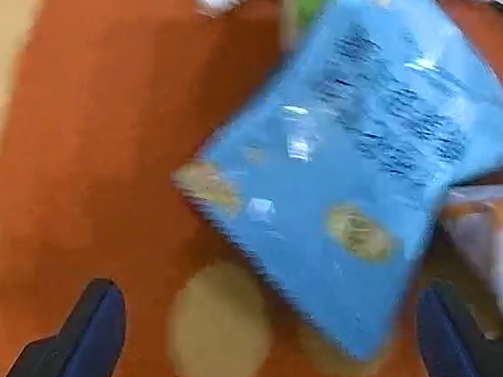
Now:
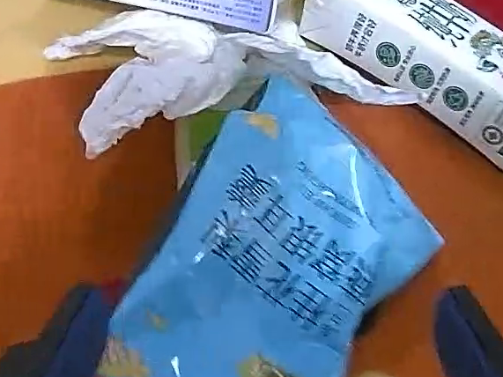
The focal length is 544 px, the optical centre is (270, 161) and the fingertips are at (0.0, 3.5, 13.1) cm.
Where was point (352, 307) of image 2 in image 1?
[445, 167]
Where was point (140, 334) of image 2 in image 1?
[237, 166]
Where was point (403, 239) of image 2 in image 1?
[494, 119]
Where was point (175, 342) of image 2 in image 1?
[270, 179]
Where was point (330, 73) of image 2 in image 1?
out of view
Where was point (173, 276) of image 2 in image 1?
[275, 116]
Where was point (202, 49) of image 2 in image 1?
out of view
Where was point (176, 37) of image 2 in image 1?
out of view
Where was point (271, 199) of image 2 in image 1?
[375, 60]
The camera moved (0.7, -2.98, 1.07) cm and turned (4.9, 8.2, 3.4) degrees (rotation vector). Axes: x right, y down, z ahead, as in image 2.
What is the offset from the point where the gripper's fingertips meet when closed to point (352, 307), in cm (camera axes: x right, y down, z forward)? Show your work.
Same point in image 1: (445, 167)
Lens distortion: small
With the camera's turn undone = (445, 167) rotated by (-4.9, -8.2, -3.4) degrees = (364, 205)
Parallax in y = 205 - 307 = -102 px
Pixels from centre = 205 - 161 = 44 px
Depth = (focal length * move down - pixels from centre * move ahead) / parallax = (544 * (-2.98) - 44 * 1.07) / (-102) = (-1621.12 - 47.08) / (-102) = -1668.2 / (-102) = 16.4 cm
Right of the camera ≈ 2.6 cm
Down from the camera ≈ 4.6 cm
Offset = (right, down, depth) - fingertips = (2.6, 4.6, 16.4) - (0.0, 3.5, 13.1) = (2.6, 1.1, 3.3) cm
If I closed now, would that point be between the fingertips? no
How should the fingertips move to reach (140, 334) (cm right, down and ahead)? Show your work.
Same point in image 1: (237, 166)
Lens distortion: too large to triangulate
Depth by eye ≈ 14.0 cm
Right of the camera ≈ -3.6 cm
Down from the camera ≈ 4.7 cm
Offset = (right, down, depth) - fingertips = (-3.6, 4.7, 14.0) - (0.0, 3.5, 13.1) = (-3.6, 1.2, 0.9) cm
If I closed now, would that point be between the fingertips? maybe
